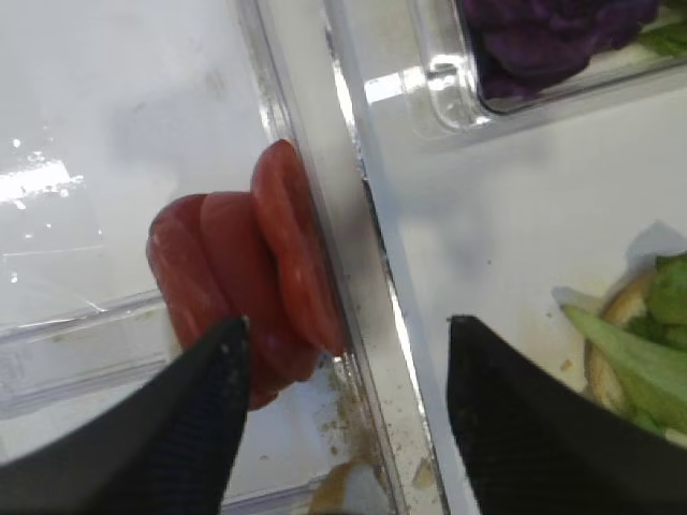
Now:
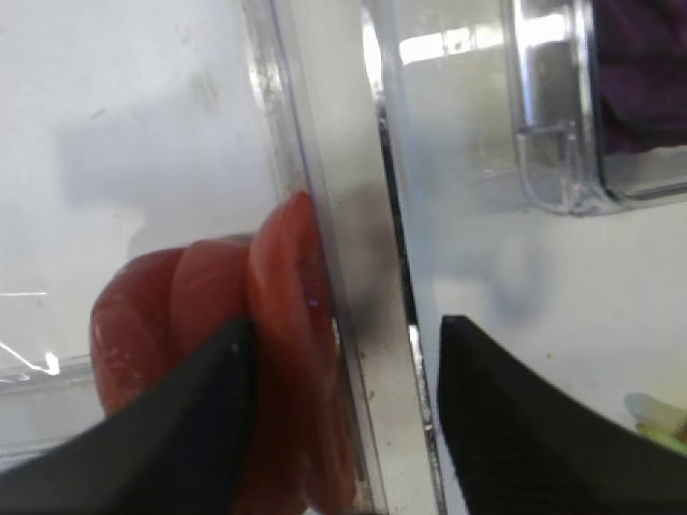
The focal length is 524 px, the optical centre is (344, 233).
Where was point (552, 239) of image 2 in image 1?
[479, 170]
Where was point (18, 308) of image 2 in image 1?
[83, 259]
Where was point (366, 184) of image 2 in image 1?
[338, 141]
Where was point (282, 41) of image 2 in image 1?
[268, 42]
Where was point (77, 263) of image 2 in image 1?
[127, 219]
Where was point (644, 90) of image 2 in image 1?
[520, 48]
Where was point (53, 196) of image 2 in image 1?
[107, 170]
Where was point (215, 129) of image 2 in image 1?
[224, 110]
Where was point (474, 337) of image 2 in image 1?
on the gripper
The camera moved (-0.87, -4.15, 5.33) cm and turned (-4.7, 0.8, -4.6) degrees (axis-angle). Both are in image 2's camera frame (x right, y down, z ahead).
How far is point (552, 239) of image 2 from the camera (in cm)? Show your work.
Same point in image 1: (479, 170)
Lens distortion: small
Without the rotation = (479, 170) rotated by (4.7, -0.8, 4.6) degrees = (479, 137)
Disparity in y = 137 - 239 = -102 px
Pixels from centre = 137 - 233 = -96 px
Depth = (focal length * move down - pixels from centre * move ahead) / disparity = (524 * (-4.15) - (-96) * 5.33) / (-102) = (-2174.6 - (-511.68)) / (-102) = -1662.92 / (-102) = 16.3 cm
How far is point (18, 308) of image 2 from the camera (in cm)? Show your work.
Same point in image 1: (83, 259)
Lens distortion: small
Without the rotation = (83, 259) rotated by (4.7, -0.8, 4.6) degrees = (74, 195)
Disparity in y = 195 - 308 = -113 px
Pixels from centre = 195 - 233 = -38 px
Depth = (focal length * move down - pixels from centre * move ahead) / disparity = (524 * (-4.15) - (-38) * 5.33) / (-113) = (-2174.6 - (-202.54)) / (-113) = -1972.06 / (-113) = 17.5 cm
